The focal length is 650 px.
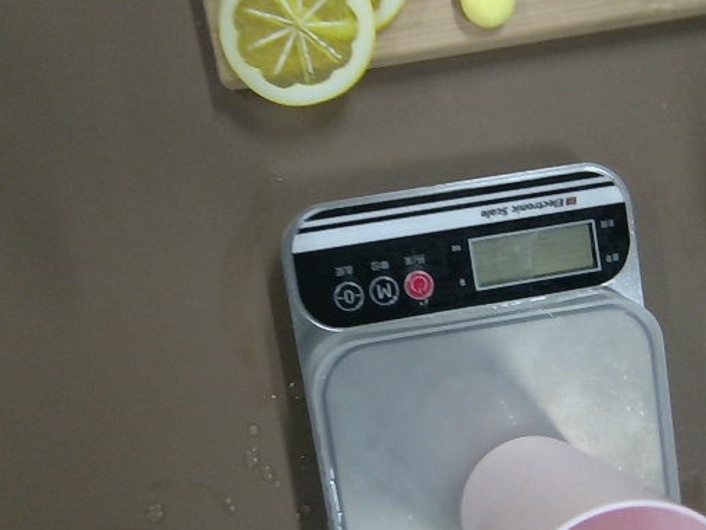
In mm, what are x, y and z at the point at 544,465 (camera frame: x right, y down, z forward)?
(78, 82, 261)

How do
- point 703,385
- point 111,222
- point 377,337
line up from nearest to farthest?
point 377,337
point 111,222
point 703,385

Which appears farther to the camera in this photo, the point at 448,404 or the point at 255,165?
the point at 255,165

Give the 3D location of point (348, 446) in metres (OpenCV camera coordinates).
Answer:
(-0.002, 0.083, 0.299)

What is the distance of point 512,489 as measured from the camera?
25.7 centimetres

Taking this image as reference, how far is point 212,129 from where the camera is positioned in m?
0.320

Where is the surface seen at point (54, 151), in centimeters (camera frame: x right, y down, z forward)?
(-14.2, -5.4, 31.3)

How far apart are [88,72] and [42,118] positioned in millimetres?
31

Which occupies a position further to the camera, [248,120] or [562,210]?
[248,120]

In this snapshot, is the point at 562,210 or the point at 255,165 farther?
the point at 255,165

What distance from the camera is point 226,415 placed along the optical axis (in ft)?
1.072

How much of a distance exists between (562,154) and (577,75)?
42 mm

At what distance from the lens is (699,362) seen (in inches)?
13.63

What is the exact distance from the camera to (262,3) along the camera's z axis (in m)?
0.289

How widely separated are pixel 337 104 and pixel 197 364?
0.482 feet

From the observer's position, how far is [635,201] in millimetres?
339

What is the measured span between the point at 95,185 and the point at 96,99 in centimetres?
4.1

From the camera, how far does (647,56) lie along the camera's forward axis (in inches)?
13.11

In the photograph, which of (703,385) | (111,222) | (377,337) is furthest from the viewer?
(703,385)

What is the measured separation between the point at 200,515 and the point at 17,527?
0.280 ft

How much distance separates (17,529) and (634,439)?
0.984 feet

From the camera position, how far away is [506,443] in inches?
11.71

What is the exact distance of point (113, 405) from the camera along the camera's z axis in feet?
1.053
